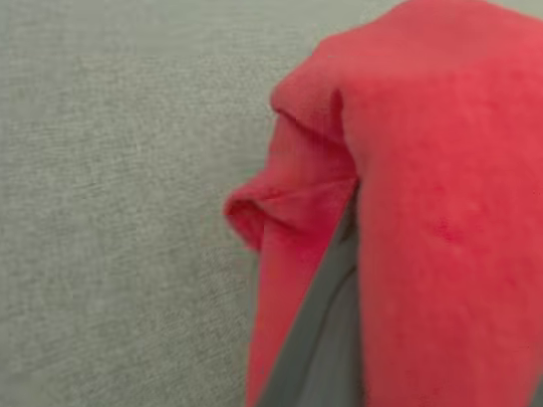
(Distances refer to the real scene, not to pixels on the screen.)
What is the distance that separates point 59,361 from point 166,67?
13.6 centimetres

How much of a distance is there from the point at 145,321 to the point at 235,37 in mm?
163

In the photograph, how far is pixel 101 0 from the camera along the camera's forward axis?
273 millimetres

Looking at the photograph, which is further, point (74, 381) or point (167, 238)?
point (167, 238)

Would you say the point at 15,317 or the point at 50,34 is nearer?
the point at 15,317

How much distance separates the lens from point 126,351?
0.513 feet

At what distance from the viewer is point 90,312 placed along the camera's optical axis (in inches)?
6.37

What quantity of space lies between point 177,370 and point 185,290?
2.5 cm

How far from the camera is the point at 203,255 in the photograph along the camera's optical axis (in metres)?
0.177

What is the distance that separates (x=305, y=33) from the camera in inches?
10.98

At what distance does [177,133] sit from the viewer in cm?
20.9

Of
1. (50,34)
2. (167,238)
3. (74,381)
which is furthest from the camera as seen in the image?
(50,34)

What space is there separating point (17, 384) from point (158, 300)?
0.130ft

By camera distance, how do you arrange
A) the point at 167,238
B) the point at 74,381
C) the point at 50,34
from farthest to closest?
the point at 50,34
the point at 167,238
the point at 74,381

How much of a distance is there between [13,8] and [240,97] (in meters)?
0.121

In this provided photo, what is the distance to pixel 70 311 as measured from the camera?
0.161m

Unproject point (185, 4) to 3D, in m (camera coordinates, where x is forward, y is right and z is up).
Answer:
(0.287, -0.049, 0.115)

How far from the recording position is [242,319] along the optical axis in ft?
0.542

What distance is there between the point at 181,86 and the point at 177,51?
0.029 m

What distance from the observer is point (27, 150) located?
0.196m

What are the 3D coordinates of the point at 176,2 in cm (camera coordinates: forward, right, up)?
(28.6, -5.4, 11.5)

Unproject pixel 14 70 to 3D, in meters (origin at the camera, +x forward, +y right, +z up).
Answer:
(0.224, -0.104, 0.056)
